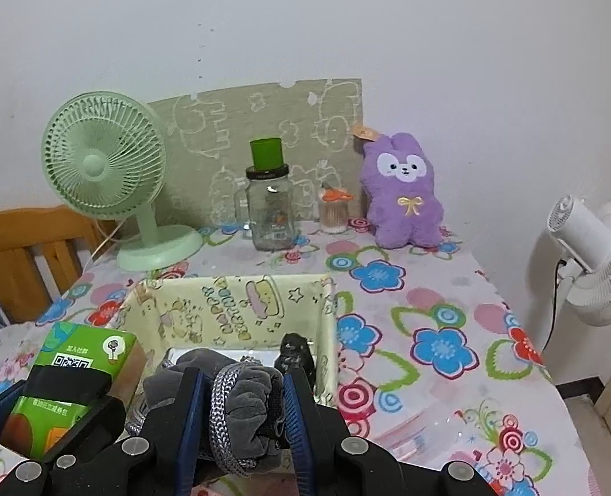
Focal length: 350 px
pixel of the pale yellow cartoon-print fabric bin: x=229, y=307
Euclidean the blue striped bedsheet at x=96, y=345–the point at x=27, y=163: not in this picture
small swab holder (x, y): x=333, y=210
purple plush toy position in the image: x=404, y=198
green lid visible: 1
